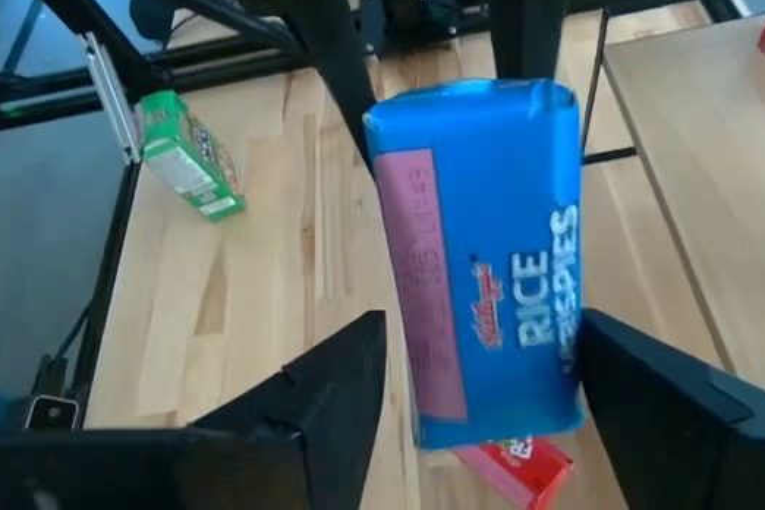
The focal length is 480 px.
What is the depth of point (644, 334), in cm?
9.0
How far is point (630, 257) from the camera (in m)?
0.447
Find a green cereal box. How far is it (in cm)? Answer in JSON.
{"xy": [186, 157], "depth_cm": 44.6}
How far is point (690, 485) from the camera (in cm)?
6.4
